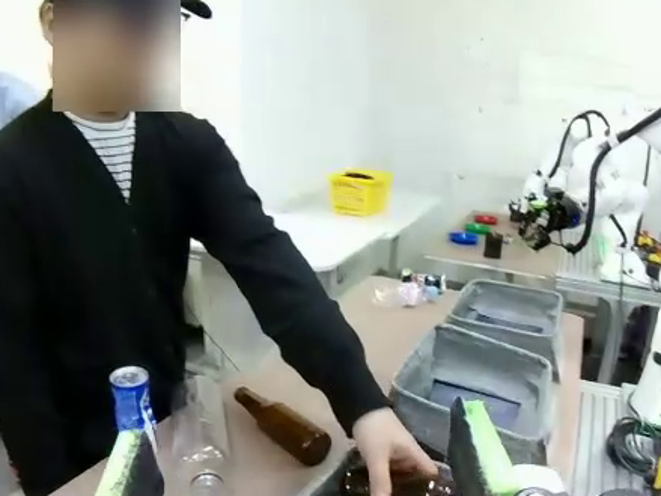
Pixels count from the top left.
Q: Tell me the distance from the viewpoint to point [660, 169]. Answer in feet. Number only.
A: 8.5
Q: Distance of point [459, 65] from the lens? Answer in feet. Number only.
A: 11.0
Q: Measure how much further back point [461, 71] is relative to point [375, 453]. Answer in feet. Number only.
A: 9.1
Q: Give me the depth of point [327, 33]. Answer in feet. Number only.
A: 9.3
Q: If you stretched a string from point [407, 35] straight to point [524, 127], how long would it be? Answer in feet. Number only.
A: 3.1
